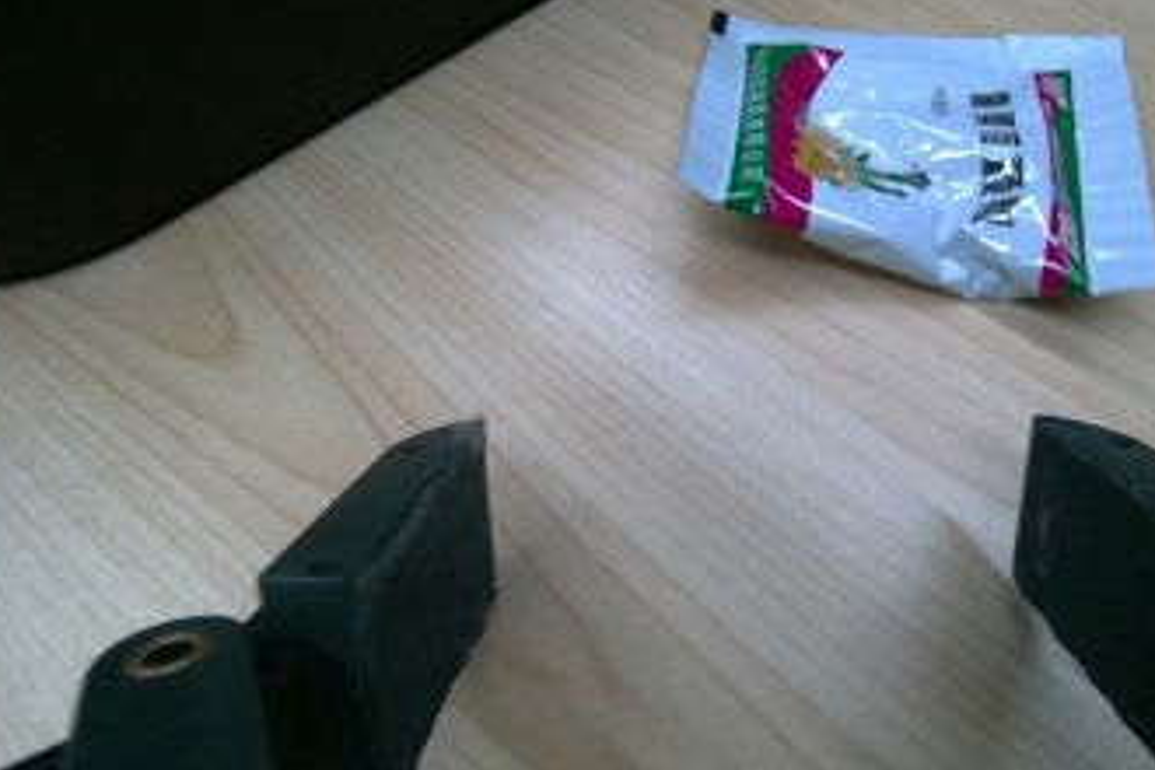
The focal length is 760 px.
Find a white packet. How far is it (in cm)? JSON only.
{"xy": [943, 155], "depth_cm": 13.6}
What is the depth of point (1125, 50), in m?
0.165
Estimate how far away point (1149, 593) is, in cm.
6.9
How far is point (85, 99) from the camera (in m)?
0.109
